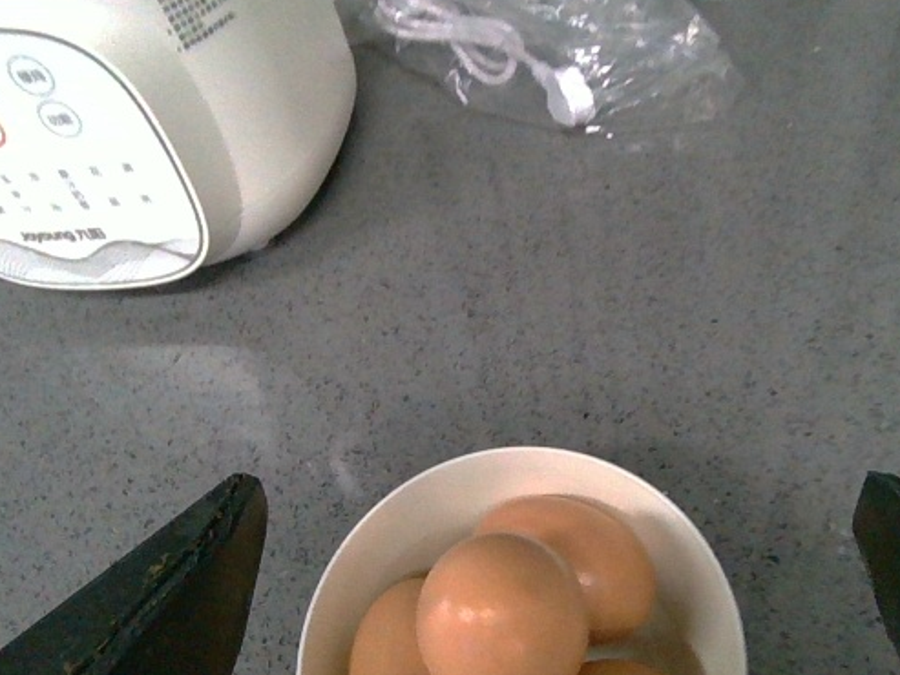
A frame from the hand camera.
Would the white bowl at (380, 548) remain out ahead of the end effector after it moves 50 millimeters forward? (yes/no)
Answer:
Yes
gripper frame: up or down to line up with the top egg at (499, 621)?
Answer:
Down
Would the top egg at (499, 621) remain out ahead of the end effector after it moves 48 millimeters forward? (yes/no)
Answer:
No
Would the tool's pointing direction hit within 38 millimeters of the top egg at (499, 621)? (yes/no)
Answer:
No
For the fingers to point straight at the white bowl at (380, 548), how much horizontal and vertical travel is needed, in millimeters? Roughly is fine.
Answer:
Left: 41 millimeters, then down: 97 millimeters
